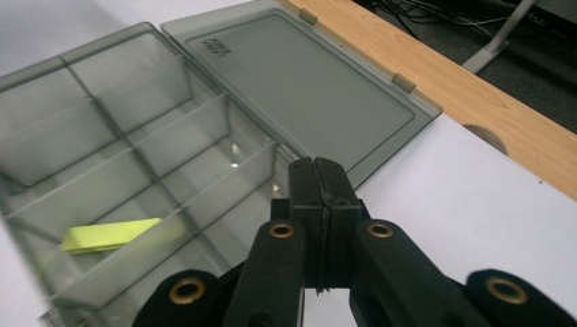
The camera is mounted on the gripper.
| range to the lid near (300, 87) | 25.2cm. |
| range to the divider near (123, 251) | 13.6cm. |
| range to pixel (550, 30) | 145.6cm. |
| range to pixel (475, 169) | 22.5cm. |
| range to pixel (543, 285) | 18.4cm. |
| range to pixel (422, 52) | 32.4cm. |
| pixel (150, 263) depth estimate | 16.3cm. |
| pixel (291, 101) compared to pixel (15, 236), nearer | Pixel (15, 236). |
